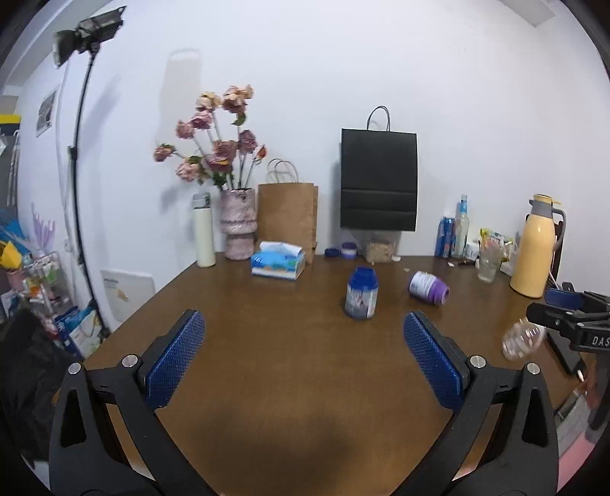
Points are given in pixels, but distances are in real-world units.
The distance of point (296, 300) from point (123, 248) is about thirty-seven inches.
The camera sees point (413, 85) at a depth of twenty-seven inches.
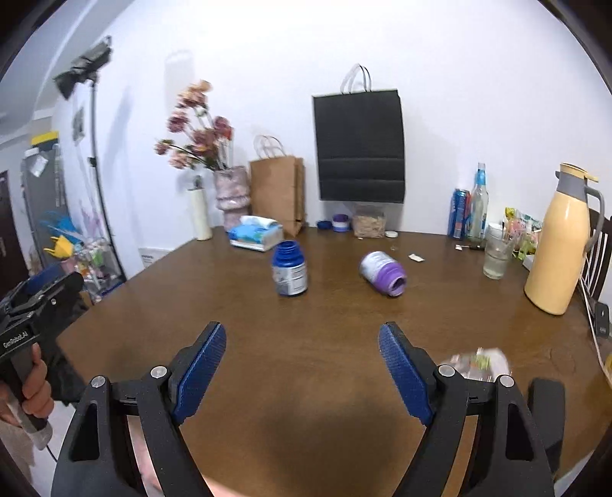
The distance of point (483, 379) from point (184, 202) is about forty-seven inches.
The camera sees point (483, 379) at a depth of seven inches.
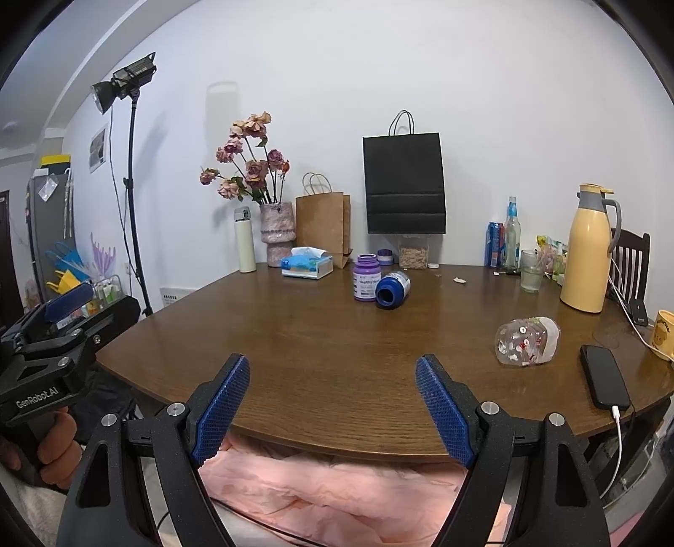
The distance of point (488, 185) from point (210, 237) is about forty-seven inches.
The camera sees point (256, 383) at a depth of twelve inches.
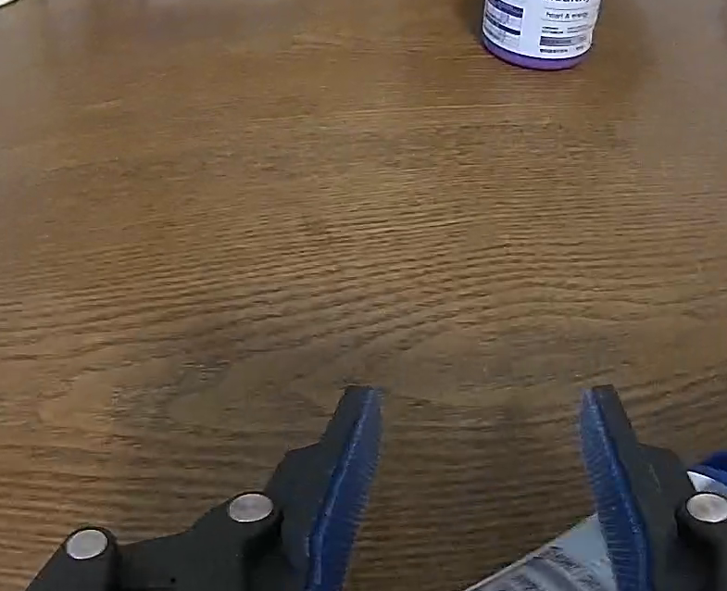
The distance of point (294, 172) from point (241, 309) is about three inches.
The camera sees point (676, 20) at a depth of thirteen inches.
